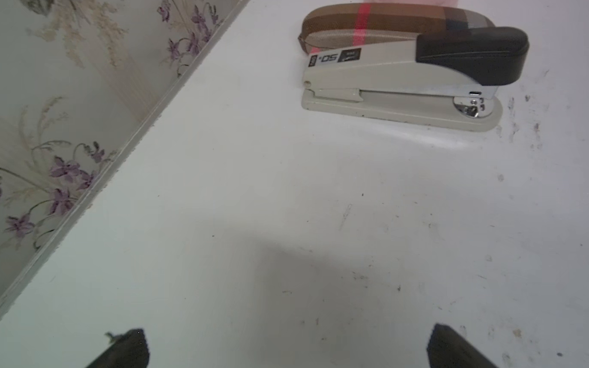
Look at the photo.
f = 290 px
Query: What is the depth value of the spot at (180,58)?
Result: Approximately 35.2 cm.
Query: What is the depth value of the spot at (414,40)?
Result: Approximately 20.0 cm.
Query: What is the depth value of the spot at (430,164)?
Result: Approximately 21.0 cm.
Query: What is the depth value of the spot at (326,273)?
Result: Approximately 18.2 cm.
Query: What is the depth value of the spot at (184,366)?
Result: Approximately 16.6 cm.
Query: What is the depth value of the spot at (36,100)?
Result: Approximately 23.1 cm.
